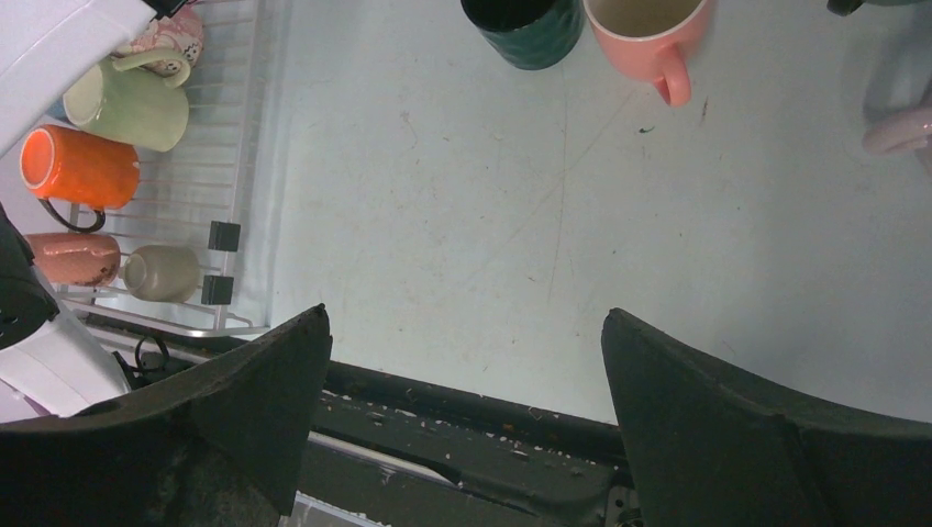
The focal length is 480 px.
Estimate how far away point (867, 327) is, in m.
0.34
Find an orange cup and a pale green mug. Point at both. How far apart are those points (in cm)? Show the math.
Orange cup: at (79, 167), depth ~ 53.5 cm
Pale green mug: at (124, 103), depth ~ 50.3 cm
Difference in the image plane ~ 9.7 cm
Depth difference = 53.5 - 50.3 = 3.2 cm
Distance = sqrt(difference in the image plane**2 + depth difference**2) = sqrt(9.7**2 + 3.2**2) = 10.2 cm
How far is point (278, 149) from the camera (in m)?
0.56
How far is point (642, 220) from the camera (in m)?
0.40
